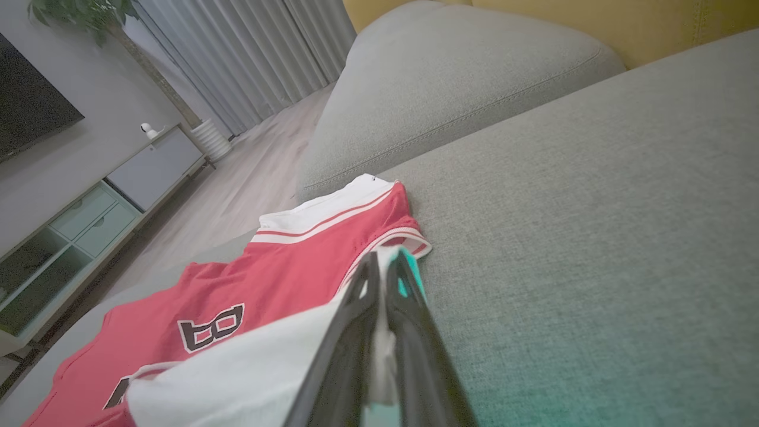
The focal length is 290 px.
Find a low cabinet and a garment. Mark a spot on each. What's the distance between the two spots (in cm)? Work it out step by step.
Low cabinet: pixel (89, 207), depth ≈ 172.3 cm
Garment: pixel (261, 261), depth ≈ 25.0 cm
Gap across the image ≈ 168.5 cm
Depth gap = 172.3 - 25.0 = 147.3 cm
Distance = √(gap across the image² + depth gap²) = √(168.5² + 147.3²) = 223.8 cm
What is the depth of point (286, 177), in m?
1.657
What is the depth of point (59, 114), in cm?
189.6
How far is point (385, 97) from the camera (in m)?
0.539
